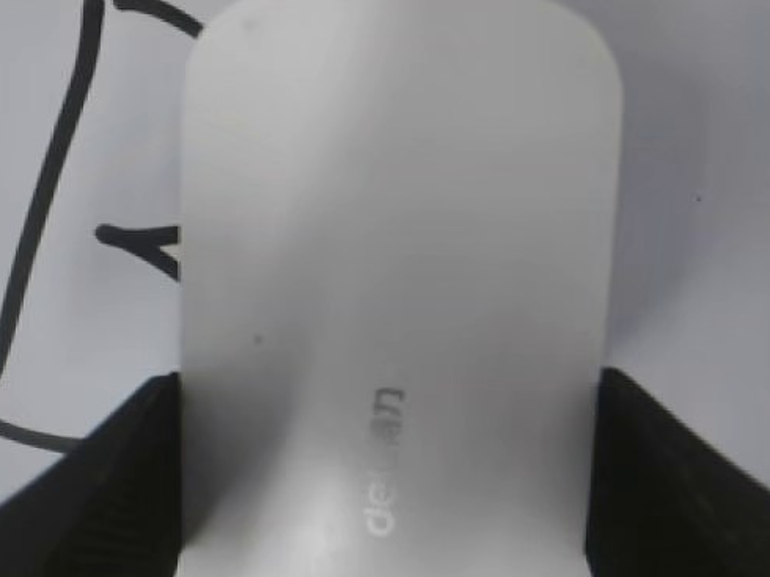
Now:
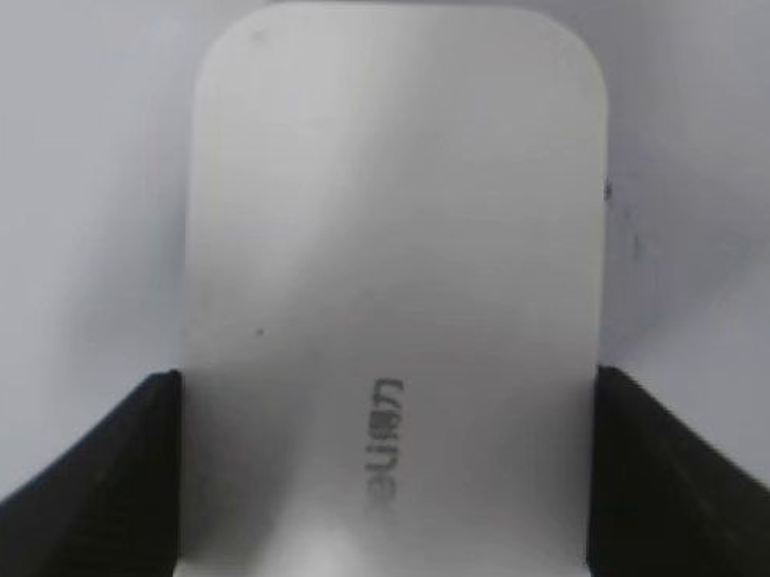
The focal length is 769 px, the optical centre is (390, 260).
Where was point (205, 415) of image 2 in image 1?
moved
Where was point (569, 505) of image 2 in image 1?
moved
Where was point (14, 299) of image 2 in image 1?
out of view
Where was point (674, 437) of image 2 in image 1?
on the gripper
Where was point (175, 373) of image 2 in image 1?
on the gripper
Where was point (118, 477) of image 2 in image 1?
on the gripper
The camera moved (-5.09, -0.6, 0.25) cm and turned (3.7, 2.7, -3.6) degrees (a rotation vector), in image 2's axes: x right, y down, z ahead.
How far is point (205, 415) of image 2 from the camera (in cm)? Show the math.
In image 1: it moved, so can't triangulate
Estimated depth ≈ 10.9 cm
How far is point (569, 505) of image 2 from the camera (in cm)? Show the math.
In image 1: it moved, so can't triangulate
Estimated depth ≈ 11.0 cm
